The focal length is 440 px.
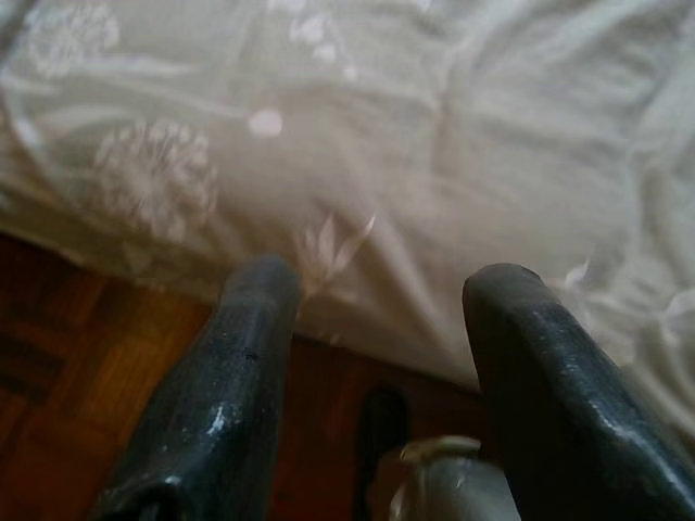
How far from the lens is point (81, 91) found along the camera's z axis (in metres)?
0.294

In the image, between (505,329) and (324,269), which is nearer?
(505,329)

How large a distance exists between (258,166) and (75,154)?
0.126 metres

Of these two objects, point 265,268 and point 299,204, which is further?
point 299,204

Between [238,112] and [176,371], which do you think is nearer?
[176,371]

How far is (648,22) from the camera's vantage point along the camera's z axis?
0.310 m

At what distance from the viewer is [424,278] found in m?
0.280

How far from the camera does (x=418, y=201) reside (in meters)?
0.281

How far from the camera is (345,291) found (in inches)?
11.55

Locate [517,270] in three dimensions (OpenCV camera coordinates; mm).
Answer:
(36, 2, 91)

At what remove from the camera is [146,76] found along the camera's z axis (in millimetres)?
296

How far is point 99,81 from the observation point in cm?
29.5

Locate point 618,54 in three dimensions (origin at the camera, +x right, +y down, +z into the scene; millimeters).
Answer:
(195, -146, 305)

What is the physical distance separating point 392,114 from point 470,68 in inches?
2.61

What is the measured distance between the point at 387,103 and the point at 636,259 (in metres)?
0.191

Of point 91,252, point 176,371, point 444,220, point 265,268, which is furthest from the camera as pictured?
point 91,252

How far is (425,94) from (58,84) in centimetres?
24.8

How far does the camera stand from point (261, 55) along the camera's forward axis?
0.300m

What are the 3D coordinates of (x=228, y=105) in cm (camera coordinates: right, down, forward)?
(-7.8, -10.4, 29.2)

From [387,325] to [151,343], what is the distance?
529mm

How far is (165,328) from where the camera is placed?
0.699 m

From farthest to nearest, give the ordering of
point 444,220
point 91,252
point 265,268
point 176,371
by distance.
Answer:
point 91,252, point 444,220, point 265,268, point 176,371

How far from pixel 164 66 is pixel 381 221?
18.2 cm
